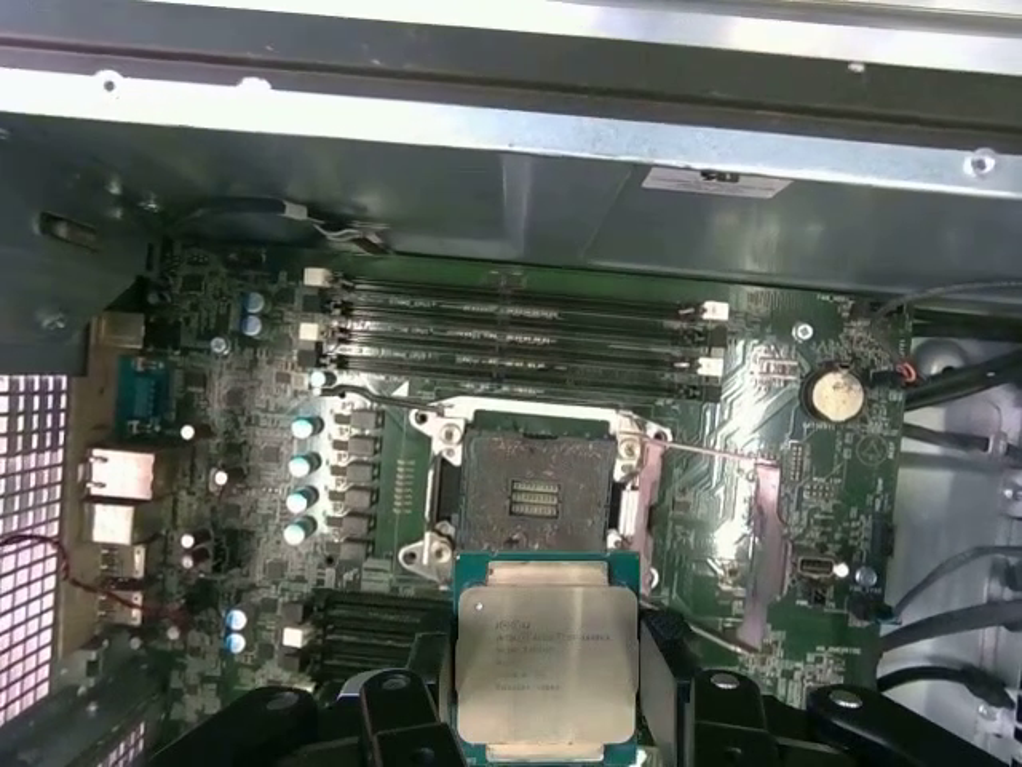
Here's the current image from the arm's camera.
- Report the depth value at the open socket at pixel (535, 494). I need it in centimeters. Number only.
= 24.8
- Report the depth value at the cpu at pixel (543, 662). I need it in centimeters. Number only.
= 14.9
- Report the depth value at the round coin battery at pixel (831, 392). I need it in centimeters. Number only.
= 24.4
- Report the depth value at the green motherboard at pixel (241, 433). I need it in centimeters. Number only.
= 25.2
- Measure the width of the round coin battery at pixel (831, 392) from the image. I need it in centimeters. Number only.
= 2.3
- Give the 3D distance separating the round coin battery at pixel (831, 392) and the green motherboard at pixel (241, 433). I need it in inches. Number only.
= 9.2
